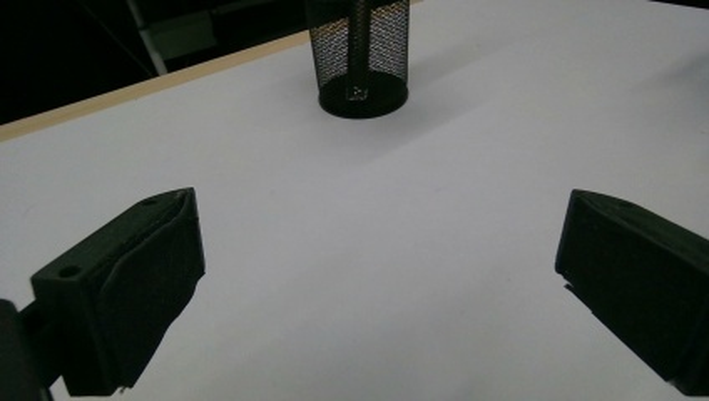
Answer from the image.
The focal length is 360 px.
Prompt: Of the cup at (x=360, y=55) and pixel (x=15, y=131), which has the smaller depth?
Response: the cup at (x=360, y=55)

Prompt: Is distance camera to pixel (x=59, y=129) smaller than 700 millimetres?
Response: yes

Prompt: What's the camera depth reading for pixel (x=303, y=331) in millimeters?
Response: ~174 millimetres

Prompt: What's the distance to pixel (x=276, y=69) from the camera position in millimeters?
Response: ~400 millimetres

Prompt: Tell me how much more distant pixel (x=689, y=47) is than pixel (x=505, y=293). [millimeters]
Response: ~185 millimetres

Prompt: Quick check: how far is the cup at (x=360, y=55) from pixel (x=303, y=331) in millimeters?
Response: ~202 millimetres

